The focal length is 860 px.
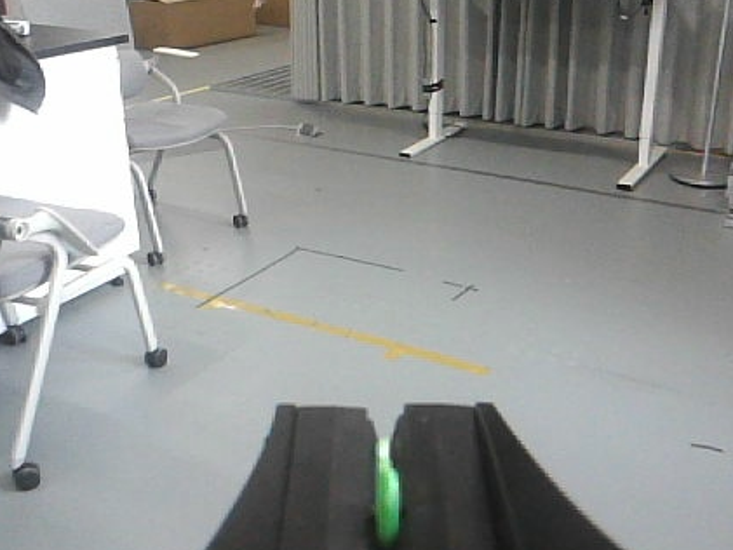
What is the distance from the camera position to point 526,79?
13.974 ft

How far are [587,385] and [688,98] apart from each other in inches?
92.02

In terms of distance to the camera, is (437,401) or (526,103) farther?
(526,103)

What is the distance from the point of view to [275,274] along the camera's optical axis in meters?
2.755

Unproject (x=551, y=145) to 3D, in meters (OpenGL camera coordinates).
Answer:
(0.896, 0.631, -4.151)

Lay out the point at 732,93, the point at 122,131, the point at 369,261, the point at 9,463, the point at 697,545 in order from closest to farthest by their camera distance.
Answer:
the point at 697,545 → the point at 9,463 → the point at 122,131 → the point at 369,261 → the point at 732,93

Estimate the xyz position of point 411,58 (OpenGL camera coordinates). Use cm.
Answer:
(24.5, 117.7, -462.7)

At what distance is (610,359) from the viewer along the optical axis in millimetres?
2240

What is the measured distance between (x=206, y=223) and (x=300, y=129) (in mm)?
1410

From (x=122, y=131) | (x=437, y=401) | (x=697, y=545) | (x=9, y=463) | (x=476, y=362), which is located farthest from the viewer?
(x=122, y=131)

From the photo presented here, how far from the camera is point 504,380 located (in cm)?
214.6

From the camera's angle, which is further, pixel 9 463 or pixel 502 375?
pixel 502 375

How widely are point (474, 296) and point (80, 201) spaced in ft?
3.833

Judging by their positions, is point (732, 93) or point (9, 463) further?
point (732, 93)

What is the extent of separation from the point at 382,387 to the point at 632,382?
0.622 metres

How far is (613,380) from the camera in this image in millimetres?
2150

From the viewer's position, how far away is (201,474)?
1.817 metres

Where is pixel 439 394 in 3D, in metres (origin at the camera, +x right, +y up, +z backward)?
(0.176, -0.288, -2.084)

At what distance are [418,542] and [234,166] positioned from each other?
306.1 centimetres

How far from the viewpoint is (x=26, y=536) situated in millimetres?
1653

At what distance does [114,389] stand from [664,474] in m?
1.281

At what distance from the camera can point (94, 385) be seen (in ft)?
7.046

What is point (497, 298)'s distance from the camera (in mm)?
2583
